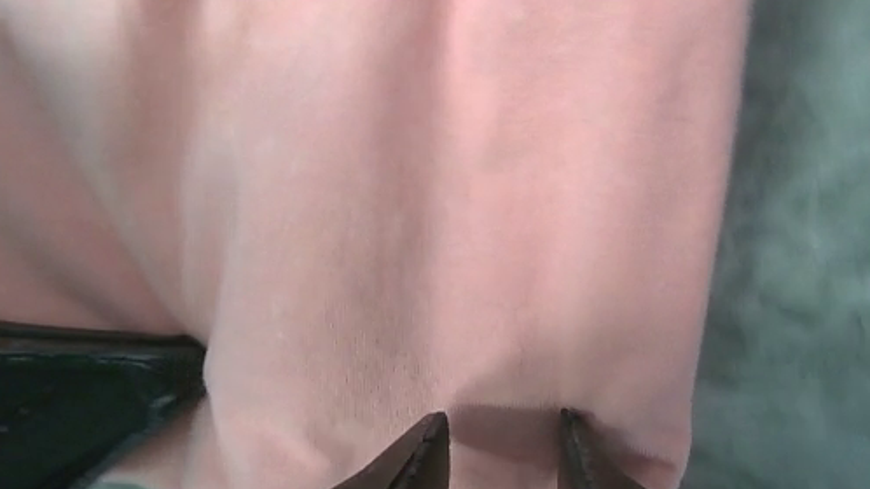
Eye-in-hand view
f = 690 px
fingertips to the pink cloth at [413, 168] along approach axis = 4 centimetres
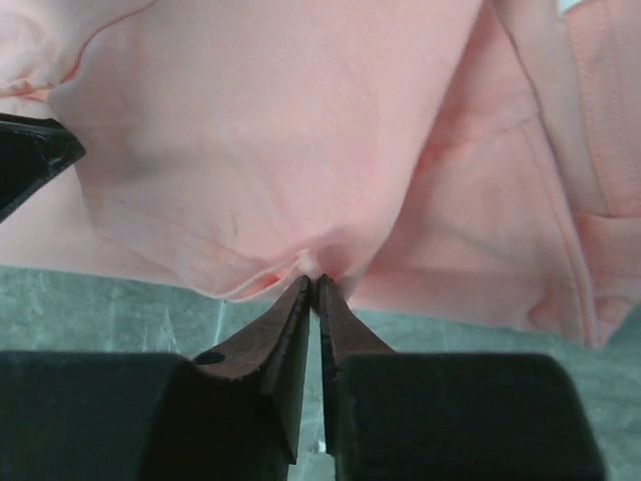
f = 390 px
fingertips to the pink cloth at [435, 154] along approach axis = 4 centimetres
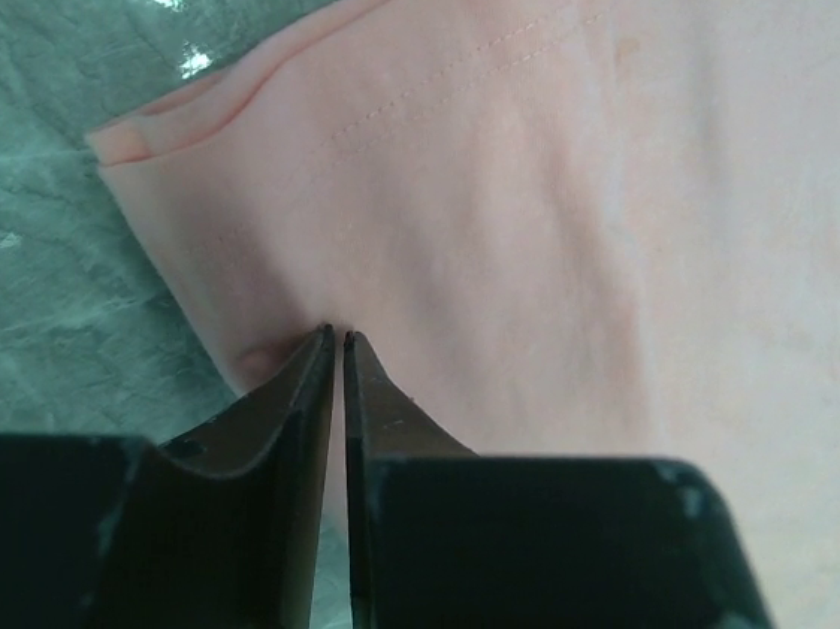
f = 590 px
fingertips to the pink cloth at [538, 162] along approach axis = 4 centimetres
